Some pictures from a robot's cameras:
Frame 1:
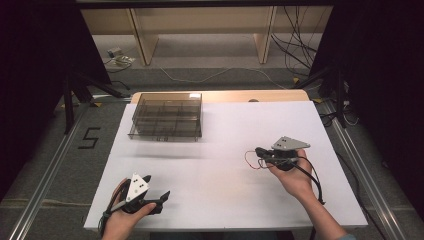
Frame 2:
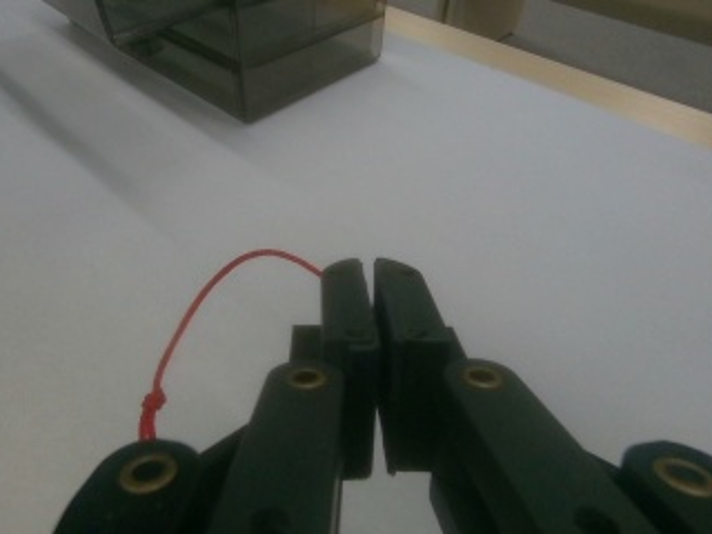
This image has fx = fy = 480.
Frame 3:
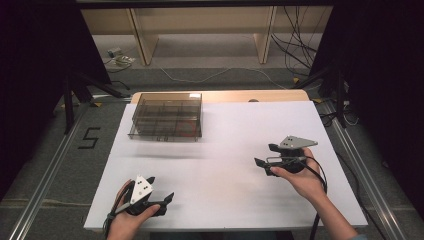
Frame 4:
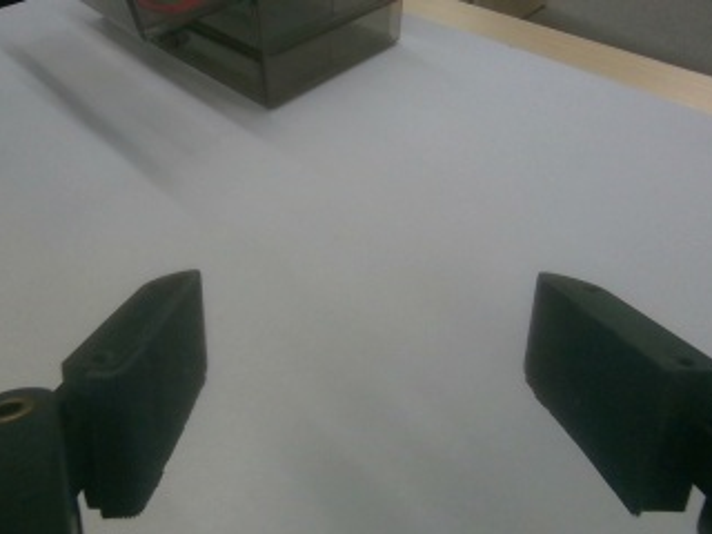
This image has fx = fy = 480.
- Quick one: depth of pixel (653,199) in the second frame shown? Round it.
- 0.28 m
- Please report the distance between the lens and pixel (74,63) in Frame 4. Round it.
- 0.36 m
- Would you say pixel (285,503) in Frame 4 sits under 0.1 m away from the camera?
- no
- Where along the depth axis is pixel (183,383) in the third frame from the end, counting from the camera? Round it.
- 0.18 m
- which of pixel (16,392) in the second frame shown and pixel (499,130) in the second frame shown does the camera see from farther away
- pixel (499,130) in the second frame shown
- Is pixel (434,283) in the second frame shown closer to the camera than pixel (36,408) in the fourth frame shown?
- no
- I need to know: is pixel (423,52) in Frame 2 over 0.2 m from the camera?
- yes
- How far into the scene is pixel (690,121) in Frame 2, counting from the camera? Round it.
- 0.38 m
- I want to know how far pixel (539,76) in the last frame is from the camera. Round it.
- 0.35 m
